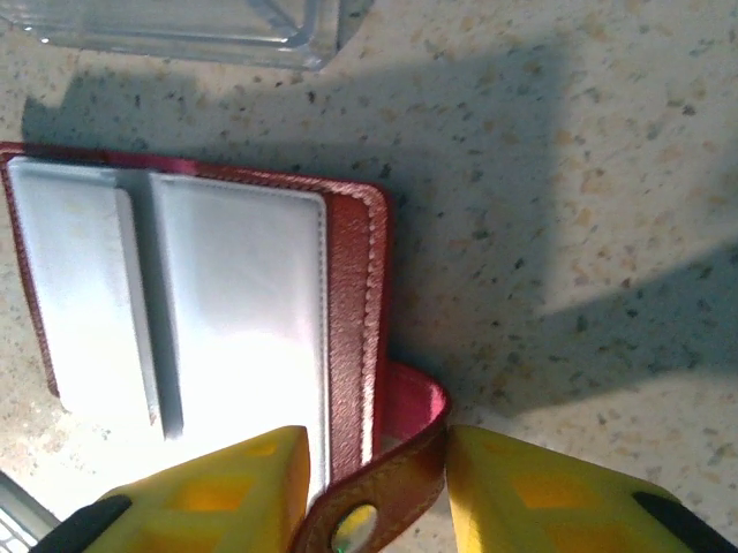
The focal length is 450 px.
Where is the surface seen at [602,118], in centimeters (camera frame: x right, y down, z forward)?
(3.9, -2.8, 7.6)

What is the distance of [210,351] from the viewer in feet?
0.42

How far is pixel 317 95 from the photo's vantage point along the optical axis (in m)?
0.10

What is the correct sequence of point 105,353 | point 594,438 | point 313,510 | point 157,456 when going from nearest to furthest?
point 313,510
point 594,438
point 105,353
point 157,456

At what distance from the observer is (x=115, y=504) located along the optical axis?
6.1 centimetres

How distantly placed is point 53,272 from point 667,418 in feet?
0.58

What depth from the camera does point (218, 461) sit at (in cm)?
7.4

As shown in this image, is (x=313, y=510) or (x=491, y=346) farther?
(x=491, y=346)

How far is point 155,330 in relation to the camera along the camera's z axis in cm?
13.8

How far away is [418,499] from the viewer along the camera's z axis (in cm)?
8.6

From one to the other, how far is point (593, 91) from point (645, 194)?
0.77 inches

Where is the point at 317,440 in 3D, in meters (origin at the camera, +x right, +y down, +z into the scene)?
(-0.014, 0.041, 0.116)

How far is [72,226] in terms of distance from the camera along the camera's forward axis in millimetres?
138

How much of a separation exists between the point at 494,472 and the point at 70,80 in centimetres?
16.0

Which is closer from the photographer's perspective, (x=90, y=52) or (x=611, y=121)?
(x=611, y=121)

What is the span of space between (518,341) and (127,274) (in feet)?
0.36

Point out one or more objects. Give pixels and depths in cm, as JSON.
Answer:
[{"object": "speckled table", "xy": [577, 173], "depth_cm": 8.0}]

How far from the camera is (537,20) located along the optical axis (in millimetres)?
76
